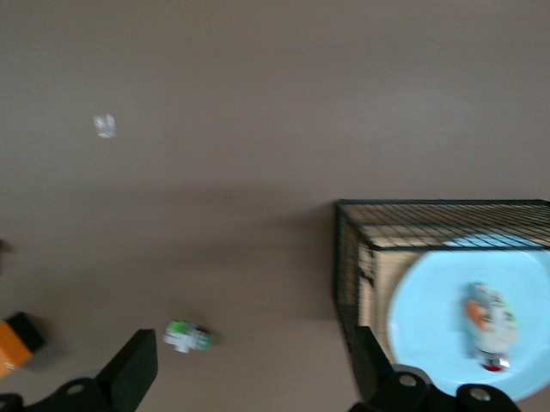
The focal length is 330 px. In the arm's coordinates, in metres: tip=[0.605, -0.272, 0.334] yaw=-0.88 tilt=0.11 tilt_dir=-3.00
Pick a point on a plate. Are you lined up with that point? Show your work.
Plate: at (430, 318)
Where the gripper would land: (284, 208)
Offset right in the picture ~ 0.160 m
Offset up in the picture ~ -0.089 m
Picture right, in the arm's axes = (cos(yaw), sin(yaw)) = (cos(-0.88), sin(-0.88)) = (0.637, -0.771)
Picture up, in the arm's axes = (-sin(yaw), cos(yaw)) = (0.771, 0.637)
Move = offset right * picture right + offset up * picture up = 0.160 * (0.637, -0.771) + (-0.089) * (0.771, 0.637) = (0.033, -0.180) m
Goal = tip + move = (0.605, -0.272) + (0.033, -0.180) = (0.638, -0.452) m
Length of the move = sqrt(0.033**2 + (-0.180)**2) = 0.183 m
Lined up (within 0.02 m)? 0.183 >= 0.02, so no
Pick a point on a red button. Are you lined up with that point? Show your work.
Red button: at (492, 368)
Where the gripper would land: (284, 208)
Offset right in the picture ~ 0.227 m
Offset up in the picture ~ -0.144 m
Picture right, in the arm's axes = (cos(yaw), sin(yaw)) = (cos(-0.88), sin(-0.88)) = (0.637, -0.771)
Picture up, in the arm's axes = (-sin(yaw), cos(yaw)) = (0.771, 0.637)
Move = offset right * picture right + offset up * picture up = 0.227 * (0.637, -0.771) + (-0.144) * (0.771, 0.637) = (0.034, -0.267) m
Goal = tip + move = (0.605, -0.272) + (0.034, -0.267) = (0.639, -0.539) m
Length of the move = sqrt(0.034**2 + (-0.267)**2) = 0.269 m
Lined up (within 0.02 m)? 0.269 >= 0.02, so no
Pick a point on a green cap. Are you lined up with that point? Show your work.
Green cap: at (181, 327)
Where the gripper would land: (284, 208)
Offset right in the picture ~ -0.165 m
Offset up in the picture ~ -0.189 m
Picture right, in the arm's axes = (cos(yaw), sin(yaw)) = (cos(-0.88), sin(-0.88)) = (0.637, -0.771)
Picture up, in the arm's axes = (-sin(yaw), cos(yaw)) = (0.771, 0.637)
Move = offset right * picture right + offset up * picture up = -0.165 * (0.637, -0.771) + (-0.189) * (0.771, 0.637) = (-0.251, 0.007) m
Goal = tip + move = (0.605, -0.272) + (-0.251, 0.007) = (0.354, -0.265) m
Length of the move = sqrt((-0.251)**2 + 0.007**2) = 0.251 m
Lined up (within 0.02 m)? 0.251 >= 0.02, so no
